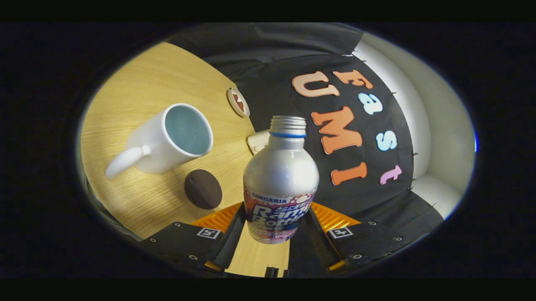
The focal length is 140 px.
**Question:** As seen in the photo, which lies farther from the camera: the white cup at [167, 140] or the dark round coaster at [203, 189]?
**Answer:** The dark round coaster

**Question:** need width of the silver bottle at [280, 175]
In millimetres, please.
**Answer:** Approximately 64 mm

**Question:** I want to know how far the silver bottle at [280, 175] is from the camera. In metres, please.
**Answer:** Approximately 0.097 m

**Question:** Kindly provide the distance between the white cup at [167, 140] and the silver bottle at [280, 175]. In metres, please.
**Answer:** Approximately 0.108 m

